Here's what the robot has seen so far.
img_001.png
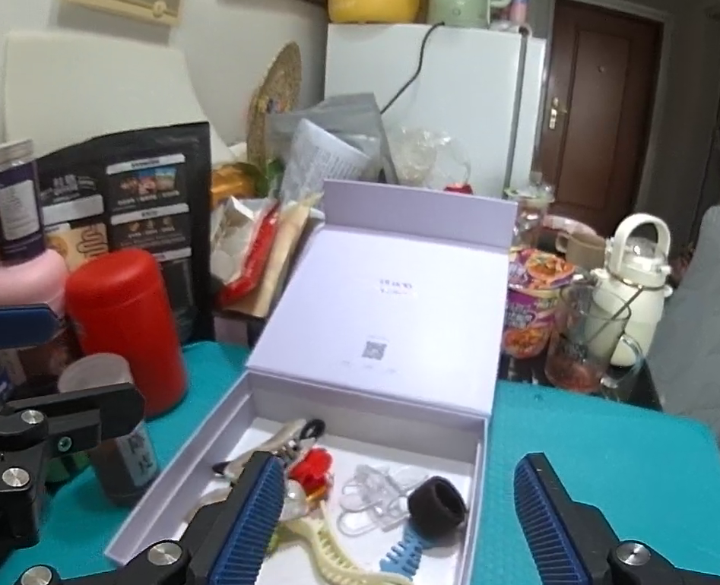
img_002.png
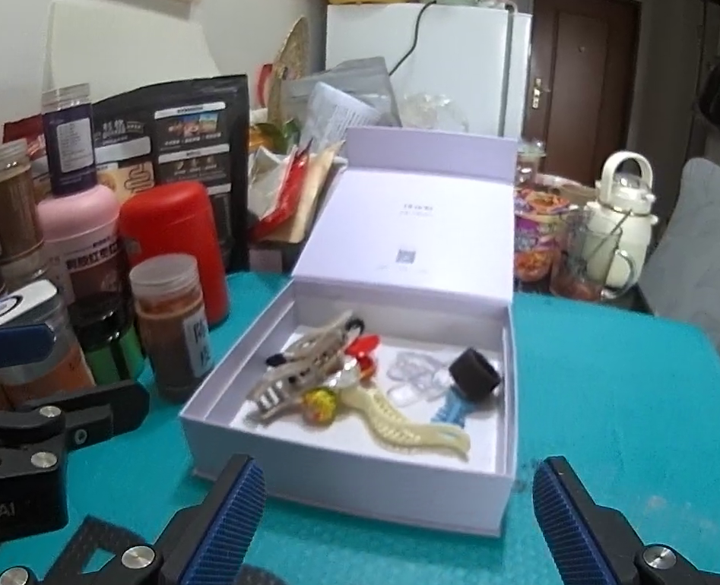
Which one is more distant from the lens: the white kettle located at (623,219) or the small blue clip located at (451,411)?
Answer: white kettle
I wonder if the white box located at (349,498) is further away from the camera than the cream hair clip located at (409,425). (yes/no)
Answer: No.
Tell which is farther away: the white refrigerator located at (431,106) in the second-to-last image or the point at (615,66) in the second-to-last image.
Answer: point at (615,66) in the second-to-last image
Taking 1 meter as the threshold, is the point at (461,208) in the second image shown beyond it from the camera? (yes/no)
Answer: No.
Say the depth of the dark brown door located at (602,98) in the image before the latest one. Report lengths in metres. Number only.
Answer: 3.18
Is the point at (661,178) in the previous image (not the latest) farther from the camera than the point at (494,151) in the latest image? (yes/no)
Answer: Yes.
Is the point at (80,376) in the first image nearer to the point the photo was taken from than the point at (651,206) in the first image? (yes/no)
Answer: Yes.
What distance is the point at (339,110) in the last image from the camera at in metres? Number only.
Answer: 0.68
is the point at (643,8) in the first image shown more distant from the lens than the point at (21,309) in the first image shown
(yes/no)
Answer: Yes.
